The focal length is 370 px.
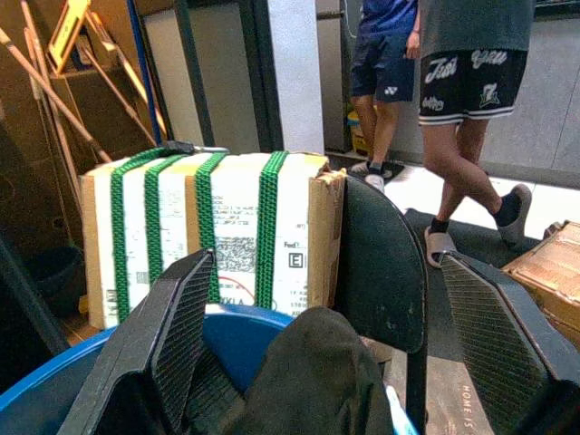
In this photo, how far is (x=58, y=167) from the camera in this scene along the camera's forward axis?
1309mm

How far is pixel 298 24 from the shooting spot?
3.108 ft

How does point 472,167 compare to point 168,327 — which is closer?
point 168,327

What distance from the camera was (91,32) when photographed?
50.76 inches

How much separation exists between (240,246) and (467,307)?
0.812ft

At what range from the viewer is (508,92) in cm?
96.3

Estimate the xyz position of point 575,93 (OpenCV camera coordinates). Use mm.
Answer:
(1081, -444, 1372)

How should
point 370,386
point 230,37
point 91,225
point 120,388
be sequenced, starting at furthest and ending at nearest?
1. point 230,37
2. point 91,225
3. point 370,386
4. point 120,388

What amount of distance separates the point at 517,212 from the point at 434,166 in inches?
13.55

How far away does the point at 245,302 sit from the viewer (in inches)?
12.93

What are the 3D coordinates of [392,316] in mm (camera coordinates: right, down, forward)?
(110, 111, 387)

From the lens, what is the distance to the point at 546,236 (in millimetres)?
1075

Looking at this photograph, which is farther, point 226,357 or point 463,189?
point 463,189

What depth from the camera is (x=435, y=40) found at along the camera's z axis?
96.6 cm

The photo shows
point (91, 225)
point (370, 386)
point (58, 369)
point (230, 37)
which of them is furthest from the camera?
point (230, 37)

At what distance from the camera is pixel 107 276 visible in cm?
36.7

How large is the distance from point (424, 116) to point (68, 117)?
3.739 ft

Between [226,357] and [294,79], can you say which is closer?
[226,357]

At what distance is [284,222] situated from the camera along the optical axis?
1.028ft

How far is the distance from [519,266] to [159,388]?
3.534 ft

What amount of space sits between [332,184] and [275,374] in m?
0.16

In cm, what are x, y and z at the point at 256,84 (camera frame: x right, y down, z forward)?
(-8.1, -32.0, 92.0)

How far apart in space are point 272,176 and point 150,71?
33.69 inches
